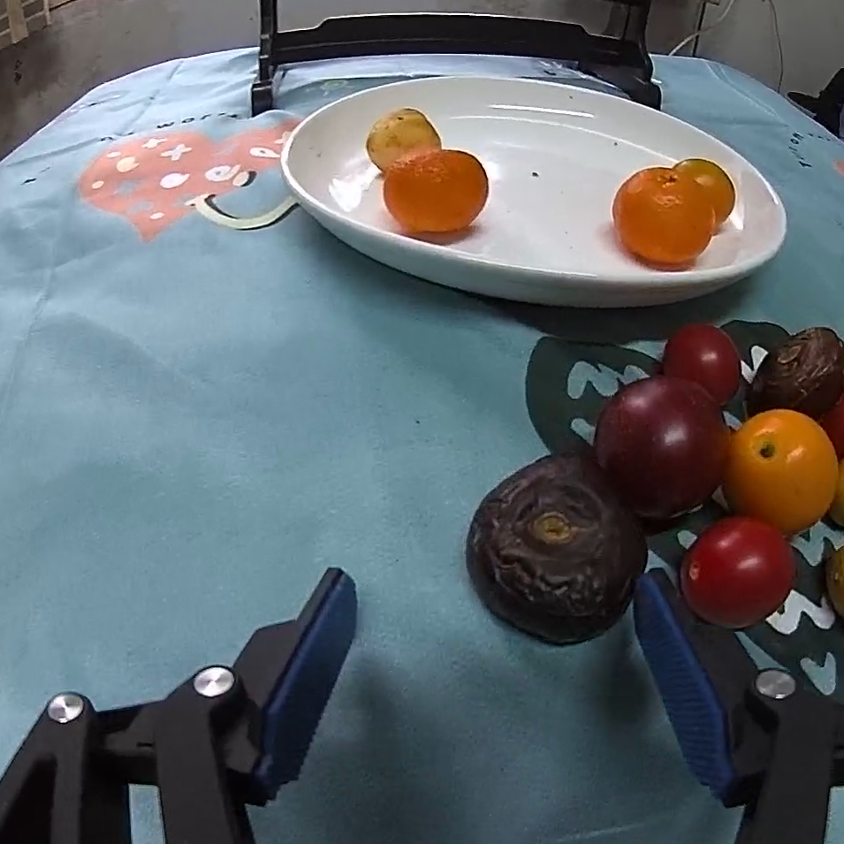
How far is the dark wrinkled passion fruit at pixel (554,555) from the pale yellow fruit at pixel (402,133)?
1) 48 cm
2) 5 cm
3) 22 cm
4) 10 cm
3

Width across the dark wrinkled passion fruit at pixel (554,555), please.
1) 2 cm
2) 4 cm
2

